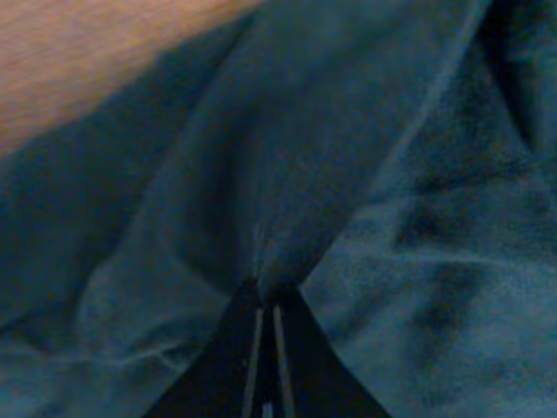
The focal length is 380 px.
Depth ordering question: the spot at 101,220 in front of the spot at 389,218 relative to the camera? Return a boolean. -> False
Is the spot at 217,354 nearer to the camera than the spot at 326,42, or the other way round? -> The spot at 217,354
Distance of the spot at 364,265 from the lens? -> 119 millimetres
